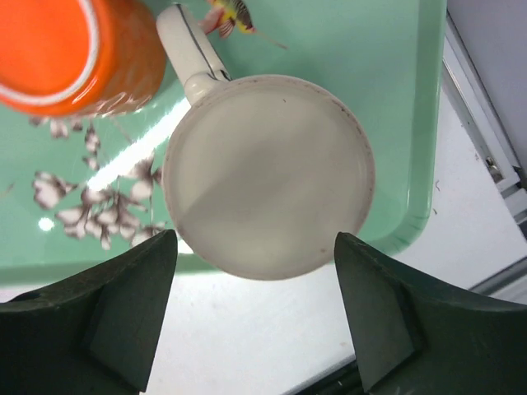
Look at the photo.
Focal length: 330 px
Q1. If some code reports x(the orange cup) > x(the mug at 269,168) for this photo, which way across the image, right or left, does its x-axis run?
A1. left

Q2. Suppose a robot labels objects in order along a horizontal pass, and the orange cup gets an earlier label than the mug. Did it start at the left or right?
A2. left

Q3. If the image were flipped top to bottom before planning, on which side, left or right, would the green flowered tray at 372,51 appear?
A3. right

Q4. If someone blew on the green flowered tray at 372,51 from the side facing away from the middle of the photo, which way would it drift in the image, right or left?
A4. left

